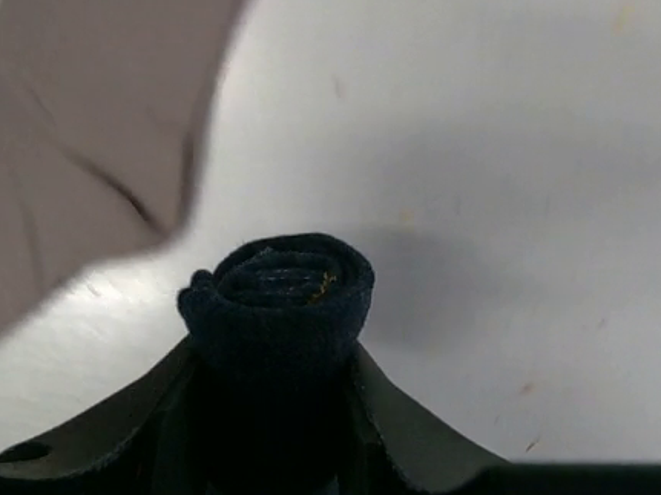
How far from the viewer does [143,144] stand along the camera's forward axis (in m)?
0.210

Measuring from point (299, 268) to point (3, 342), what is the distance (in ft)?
0.527

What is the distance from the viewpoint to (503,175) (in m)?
0.234

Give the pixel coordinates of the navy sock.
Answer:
[272,308]

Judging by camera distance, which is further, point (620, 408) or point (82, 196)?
point (620, 408)

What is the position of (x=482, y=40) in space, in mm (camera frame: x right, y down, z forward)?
(55, -75, 223)

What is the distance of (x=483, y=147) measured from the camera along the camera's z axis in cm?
23.1

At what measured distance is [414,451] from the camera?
0.252 feet

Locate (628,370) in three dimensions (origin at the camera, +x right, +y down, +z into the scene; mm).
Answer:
(125, 52, 256)

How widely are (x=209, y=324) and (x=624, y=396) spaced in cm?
21.6

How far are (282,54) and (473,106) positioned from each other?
73 mm

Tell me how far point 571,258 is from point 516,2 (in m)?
0.099

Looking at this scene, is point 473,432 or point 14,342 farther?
point 473,432

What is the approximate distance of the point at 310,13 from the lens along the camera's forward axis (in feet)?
0.708

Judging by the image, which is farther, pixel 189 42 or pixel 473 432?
pixel 473 432

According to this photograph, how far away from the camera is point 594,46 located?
22.7 cm

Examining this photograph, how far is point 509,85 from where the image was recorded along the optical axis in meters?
0.227

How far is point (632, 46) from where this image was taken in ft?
0.747
